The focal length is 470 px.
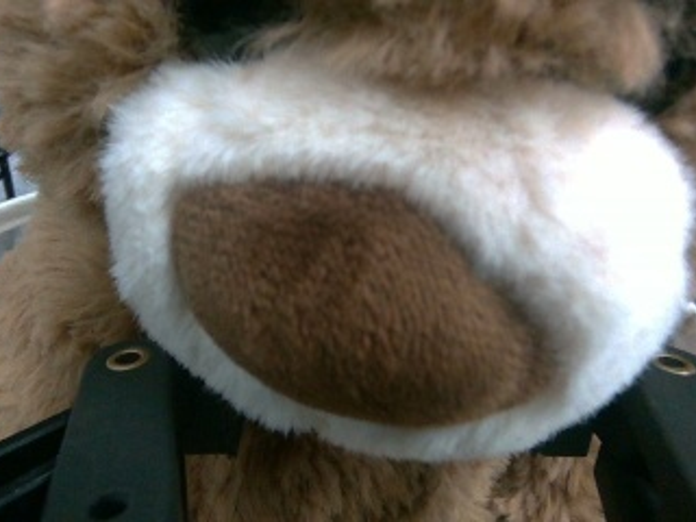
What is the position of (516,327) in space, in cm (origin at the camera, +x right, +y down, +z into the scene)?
(1.9, 0.7, 5.4)

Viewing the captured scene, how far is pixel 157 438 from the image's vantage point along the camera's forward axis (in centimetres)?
5.7

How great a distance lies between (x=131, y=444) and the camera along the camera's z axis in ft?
0.18

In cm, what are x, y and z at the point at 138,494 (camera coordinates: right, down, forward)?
(-2.3, 2.5, 5.0)

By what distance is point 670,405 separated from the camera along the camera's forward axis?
0.205ft

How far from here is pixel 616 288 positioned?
5.5 cm

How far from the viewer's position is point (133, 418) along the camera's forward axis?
0.197ft

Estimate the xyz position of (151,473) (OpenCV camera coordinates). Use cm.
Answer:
(-2.2, 2.4, 5.2)

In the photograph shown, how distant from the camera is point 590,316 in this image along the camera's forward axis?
0.06 meters

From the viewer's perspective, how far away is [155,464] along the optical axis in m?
0.05

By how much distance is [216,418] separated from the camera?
8.0 centimetres

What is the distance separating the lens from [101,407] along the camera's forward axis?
0.06m
